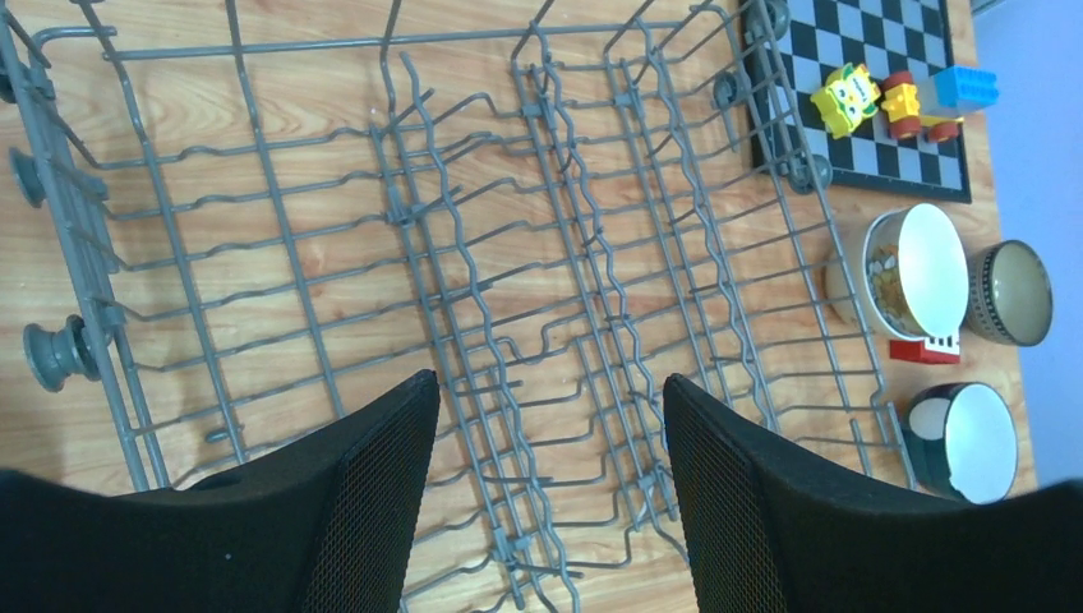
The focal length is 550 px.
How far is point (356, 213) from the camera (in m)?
0.355
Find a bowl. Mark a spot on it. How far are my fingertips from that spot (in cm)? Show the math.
Where the fingertips would meet: pixel (548, 381), depth ≈ 14.9 cm
Bowl: pixel (1009, 309), depth ≈ 55.4 cm
Forward = object depth − fingertip depth = 55.4 − 14.9 = 40.5 cm
Right of the fingertips ≈ 46.7 cm
Down from the fingertips ≈ -2.1 cm
Distance = √(forward² + right² + down²) = √(40.5² + 46.7² + (-2.1)²) = 61.9 cm
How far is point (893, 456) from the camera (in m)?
0.539
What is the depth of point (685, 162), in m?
0.458
